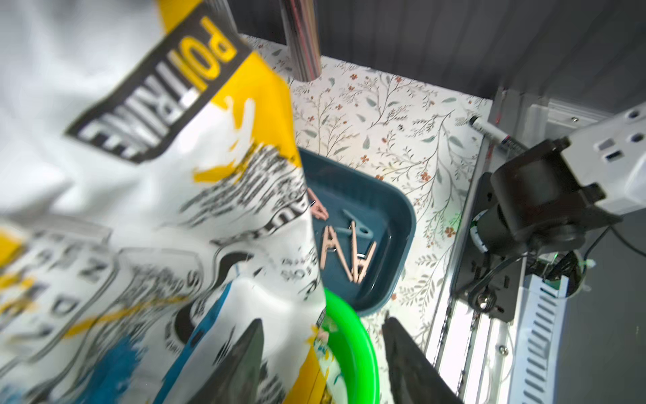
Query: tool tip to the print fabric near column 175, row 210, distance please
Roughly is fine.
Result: 0.08 metres.
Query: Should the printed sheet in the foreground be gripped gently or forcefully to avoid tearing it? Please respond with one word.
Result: Gently
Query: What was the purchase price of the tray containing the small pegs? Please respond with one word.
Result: Unknown
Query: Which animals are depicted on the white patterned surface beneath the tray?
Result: The pattern on that surface shows leafy sprigs and small flowers rather than animals.
